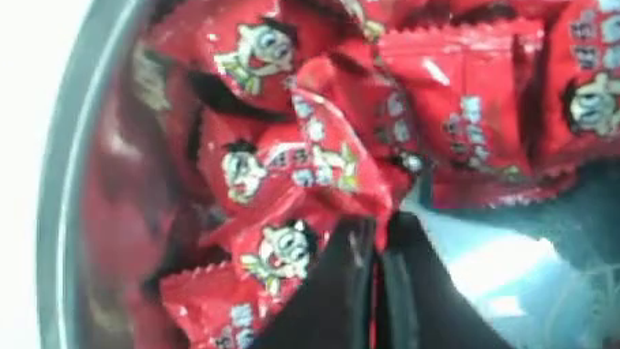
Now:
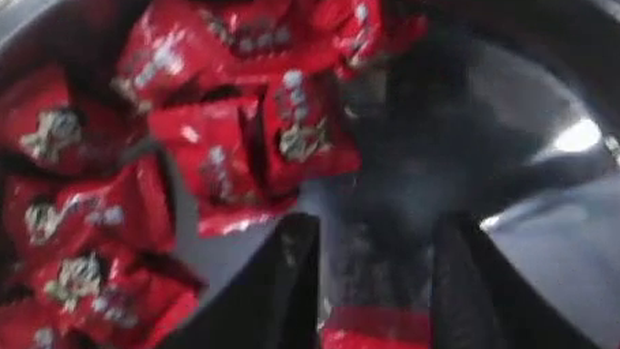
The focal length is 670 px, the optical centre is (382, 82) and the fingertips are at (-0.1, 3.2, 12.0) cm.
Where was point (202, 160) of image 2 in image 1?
[450, 111]
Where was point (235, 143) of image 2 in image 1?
[501, 93]
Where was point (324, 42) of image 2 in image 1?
out of view
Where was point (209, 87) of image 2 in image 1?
[469, 4]
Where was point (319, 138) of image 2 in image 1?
out of view
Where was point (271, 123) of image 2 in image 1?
[563, 68]
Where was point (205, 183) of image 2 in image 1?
[451, 143]
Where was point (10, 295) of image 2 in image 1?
[206, 257]
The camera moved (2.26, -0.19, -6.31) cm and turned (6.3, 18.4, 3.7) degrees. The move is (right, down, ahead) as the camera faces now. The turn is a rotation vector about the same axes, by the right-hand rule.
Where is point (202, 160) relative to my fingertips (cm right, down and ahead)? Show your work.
Match in image 1: (450, 111)
Lens distortion: small
Without the rotation = (450, 111) rotated by (-6.3, -18.4, -3.7) degrees = (236, 190)
Disparity in x = 236 - 202 = 34 px
Pixels from centre = 236 - 382 = -146 px
Depth = (focal length × move right - pixels from centre × move ahead) / disparity = (670 × 2.26 - (-146) × (-6.31)) / 34 = (1514.2 - 921.26) / 34 = 592.94 / 34 = 17.4 cm
Right of the camera = (x - centre x) × depth / focal length = (202 - 382) × 17.4 / 670 = -4.7 cm
Down from the camera = (y - centre y) × depth / focal length = (160 - 82) × 17.4 / 670 = 2.0 cm
Offset = (right, down, depth) - fingertips = (-4.7, 2.0, 17.4) - (-0.1, 3.2, 12.0) = (-4.6, -1.2, 5.4) cm
Between the fingers? no
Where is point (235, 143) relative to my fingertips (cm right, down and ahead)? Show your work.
Match in image 1: (501, 93)
Lens distortion: small
Without the rotation = (501, 93) rotated by (-6.3, -18.4, -3.7) degrees = (287, 167)
Disparity in x = 287 - 235 = 52 px
Pixels from centre = 287 - 382 = -95 px
Depth = (focal length × move right - pixels from centre × move ahead) / disparity = (670 × 2.26 - (-95) × (-6.31)) / 52 = (1514.2 - 599.45) / 52 = 914.75 / 52 = 17.6 cm
Right of the camera = (x - centre x) × depth / focal length = (235 - 382) × 17.6 / 670 = -3.9 cm
Down from the camera = (y - centre y) × depth / focal length = (143 - 82) × 17.6 / 670 = 1.6 cm
Offset = (right, down, depth) - fingertips = (-3.9, 1.6, 17.6) - (-0.1, 3.2, 12.0) = (-3.8, -1.6, 5.6) cm
Between the fingers? no
